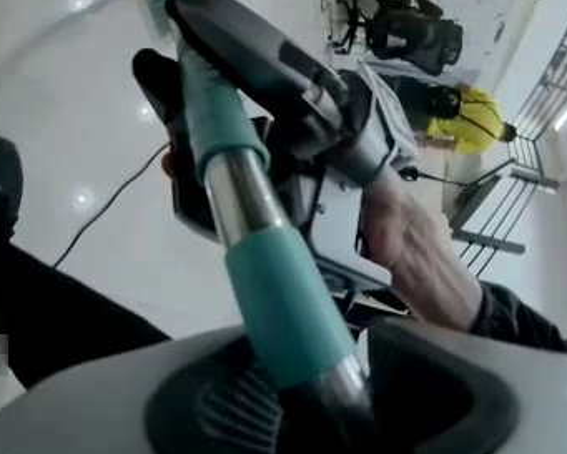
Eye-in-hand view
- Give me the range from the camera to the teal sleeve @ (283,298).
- 0.09 m
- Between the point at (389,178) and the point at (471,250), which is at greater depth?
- the point at (471,250)
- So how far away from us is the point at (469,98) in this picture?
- 1.41 m
